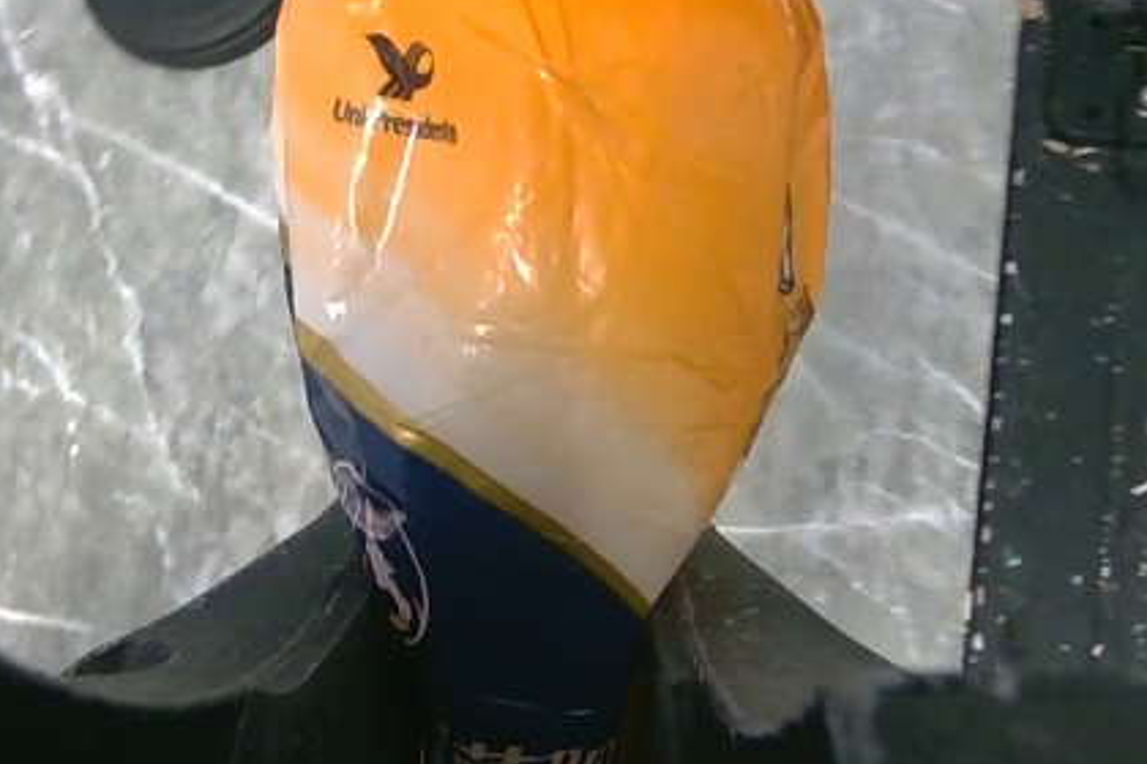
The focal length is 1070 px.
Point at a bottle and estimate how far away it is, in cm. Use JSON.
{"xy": [550, 75], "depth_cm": 7.7}
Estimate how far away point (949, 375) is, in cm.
40.7
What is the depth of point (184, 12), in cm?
47.7
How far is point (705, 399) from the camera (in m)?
0.082
